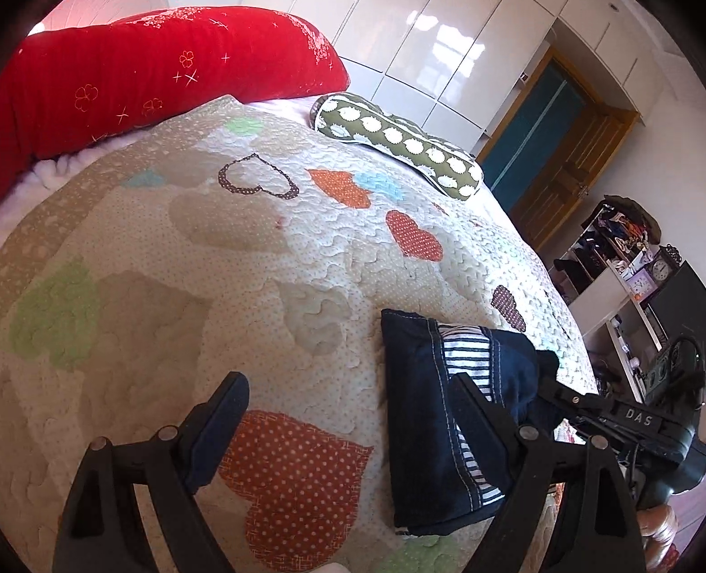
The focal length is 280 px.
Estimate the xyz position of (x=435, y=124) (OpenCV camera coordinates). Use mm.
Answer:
(604, -1193, 1721)

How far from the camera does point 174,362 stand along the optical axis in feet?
0.439

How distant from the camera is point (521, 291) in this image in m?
0.397

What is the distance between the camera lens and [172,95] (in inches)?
11.07

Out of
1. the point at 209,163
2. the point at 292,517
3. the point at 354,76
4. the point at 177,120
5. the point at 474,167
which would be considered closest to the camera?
the point at 292,517

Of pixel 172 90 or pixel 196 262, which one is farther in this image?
pixel 172 90

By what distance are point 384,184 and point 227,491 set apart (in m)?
0.440

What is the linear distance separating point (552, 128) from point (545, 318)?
321.1 centimetres

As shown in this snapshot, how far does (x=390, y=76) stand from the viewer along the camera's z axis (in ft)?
4.933

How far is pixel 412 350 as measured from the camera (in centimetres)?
17.9

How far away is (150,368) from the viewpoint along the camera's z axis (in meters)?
0.124

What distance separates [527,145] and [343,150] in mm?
3014

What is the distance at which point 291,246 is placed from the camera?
24.4cm

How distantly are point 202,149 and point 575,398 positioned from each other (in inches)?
19.25

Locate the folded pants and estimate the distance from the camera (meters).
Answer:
[423, 428], 0.143 meters

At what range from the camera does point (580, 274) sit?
5.205ft

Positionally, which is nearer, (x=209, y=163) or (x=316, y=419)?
(x=316, y=419)

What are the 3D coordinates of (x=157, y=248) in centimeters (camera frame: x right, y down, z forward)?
(-15.0, -3.1, 17.4)

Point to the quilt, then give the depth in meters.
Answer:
(179, 266), 0.175 meters
